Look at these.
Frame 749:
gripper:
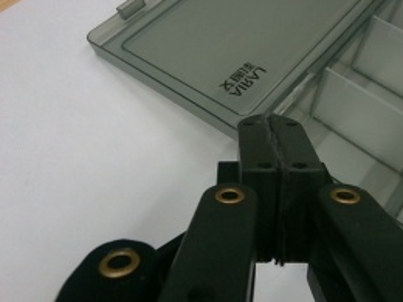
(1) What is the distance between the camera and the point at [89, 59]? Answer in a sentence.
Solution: The distance from the camera to the point at [89, 59] is 23.7 centimeters.
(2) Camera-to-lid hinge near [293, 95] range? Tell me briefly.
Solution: The lid hinge near [293, 95] sits 15.3 centimeters from the camera.
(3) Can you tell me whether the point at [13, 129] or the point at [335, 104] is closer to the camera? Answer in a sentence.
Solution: When the point at [13, 129] and the point at [335, 104] are compared by distance to the camera, the closer is the point at [335, 104].
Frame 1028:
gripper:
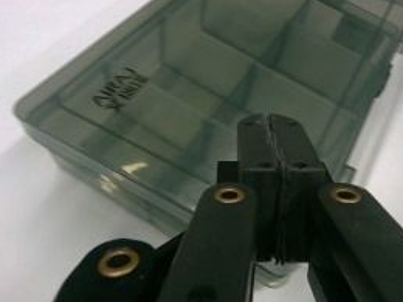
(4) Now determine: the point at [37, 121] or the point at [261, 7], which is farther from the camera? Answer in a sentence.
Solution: Checking the point at [37, 121] against the point at [261, 7], the farther from the camera turns out to be the point at [261, 7].
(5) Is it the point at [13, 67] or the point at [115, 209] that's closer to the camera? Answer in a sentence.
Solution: Weighing the point at [13, 67] against the point at [115, 209] for camera distance, the nearer is the point at [115, 209].
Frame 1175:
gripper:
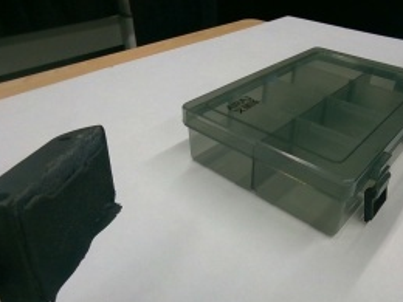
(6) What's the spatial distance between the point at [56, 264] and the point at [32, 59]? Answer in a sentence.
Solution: The actual distance between the point at [56, 264] and the point at [32, 59] is close to 182.2 centimeters.
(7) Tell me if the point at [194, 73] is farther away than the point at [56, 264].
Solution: Yes.
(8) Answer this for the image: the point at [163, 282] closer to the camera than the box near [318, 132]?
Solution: Yes.
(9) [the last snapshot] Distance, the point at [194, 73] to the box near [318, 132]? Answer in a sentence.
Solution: The distance of the point at [194, 73] from the box near [318, 132] is about 24.0 centimeters.
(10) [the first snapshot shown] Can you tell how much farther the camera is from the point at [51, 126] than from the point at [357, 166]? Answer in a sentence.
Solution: Along the optical axis, the point at [51, 126] is offset behind the point at [357, 166] by 3.5 centimeters.
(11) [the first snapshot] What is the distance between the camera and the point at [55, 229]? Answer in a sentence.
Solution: Seen from the camera, the point at [55, 229] lies at a depth of 18.2 centimeters.
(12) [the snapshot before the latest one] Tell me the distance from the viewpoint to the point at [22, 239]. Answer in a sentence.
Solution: The distance between the lens and the point at [22, 239] is 17.1 centimeters.
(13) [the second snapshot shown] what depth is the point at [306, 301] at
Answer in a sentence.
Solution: The point at [306, 301] has a depth from the camera of 16.2 centimeters.
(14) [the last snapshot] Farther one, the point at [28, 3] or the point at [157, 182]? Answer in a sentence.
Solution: Out of the point at [28, 3] and the point at [157, 182], the one further from the camera is the point at [28, 3].
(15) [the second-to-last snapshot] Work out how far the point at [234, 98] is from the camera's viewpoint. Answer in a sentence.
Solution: The image puts the point at [234, 98] at a depth of 17.9 centimeters.
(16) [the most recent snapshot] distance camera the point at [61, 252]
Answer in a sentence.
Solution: The camera sees the point at [61, 252] at a depth of 7.3 centimeters.
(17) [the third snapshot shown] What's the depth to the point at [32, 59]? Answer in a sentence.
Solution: The image puts the point at [32, 59] at a depth of 167.2 centimeters.
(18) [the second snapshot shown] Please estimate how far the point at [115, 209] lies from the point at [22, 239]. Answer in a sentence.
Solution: A string stretched from the point at [115, 209] to the point at [22, 239] would measure 4.4 centimeters.
